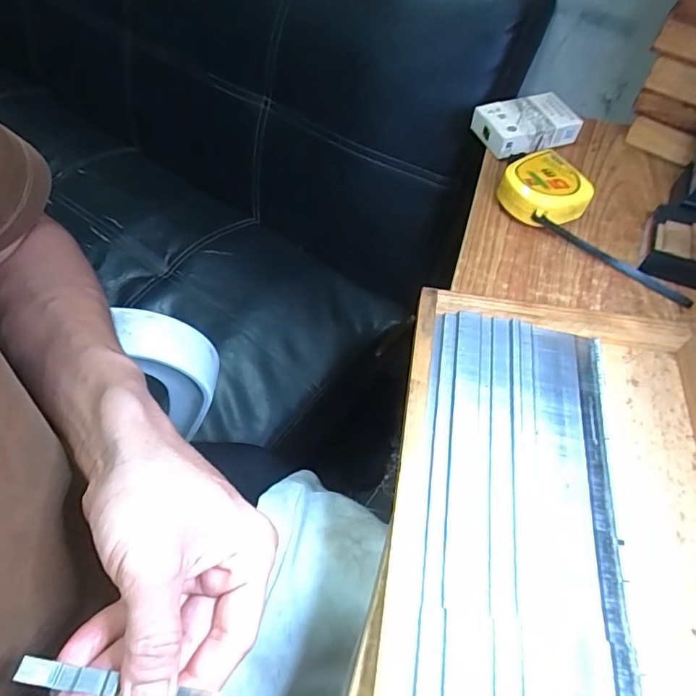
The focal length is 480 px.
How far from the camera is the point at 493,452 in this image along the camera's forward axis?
0.982 feet

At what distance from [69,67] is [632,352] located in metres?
1.329

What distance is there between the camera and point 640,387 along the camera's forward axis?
334 millimetres

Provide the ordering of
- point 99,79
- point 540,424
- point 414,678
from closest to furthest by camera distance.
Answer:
1. point 414,678
2. point 540,424
3. point 99,79

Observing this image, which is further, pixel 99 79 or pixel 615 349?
pixel 99 79

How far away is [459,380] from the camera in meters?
0.323

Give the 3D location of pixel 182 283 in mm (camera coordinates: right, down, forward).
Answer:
(-280, -110, 821)

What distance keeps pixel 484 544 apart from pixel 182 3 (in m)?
1.136

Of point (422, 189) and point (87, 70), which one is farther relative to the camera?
point (87, 70)

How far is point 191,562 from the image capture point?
0.227 metres

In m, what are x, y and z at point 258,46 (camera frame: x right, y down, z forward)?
(-0.179, -0.602, 0.969)

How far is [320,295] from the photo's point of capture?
0.827 meters

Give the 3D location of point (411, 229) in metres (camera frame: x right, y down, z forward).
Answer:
(0.105, -0.196, 0.803)

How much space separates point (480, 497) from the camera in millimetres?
284

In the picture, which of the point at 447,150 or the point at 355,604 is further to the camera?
the point at 447,150

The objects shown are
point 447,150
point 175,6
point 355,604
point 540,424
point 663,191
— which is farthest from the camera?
point 175,6

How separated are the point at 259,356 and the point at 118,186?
0.562 m

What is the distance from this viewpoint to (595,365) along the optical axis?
34.1 cm

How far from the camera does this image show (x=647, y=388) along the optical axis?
333 millimetres

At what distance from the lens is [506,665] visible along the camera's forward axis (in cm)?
23.9

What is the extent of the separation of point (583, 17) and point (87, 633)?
30.56 inches

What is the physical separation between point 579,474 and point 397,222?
0.591m

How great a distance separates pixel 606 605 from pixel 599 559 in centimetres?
2.3
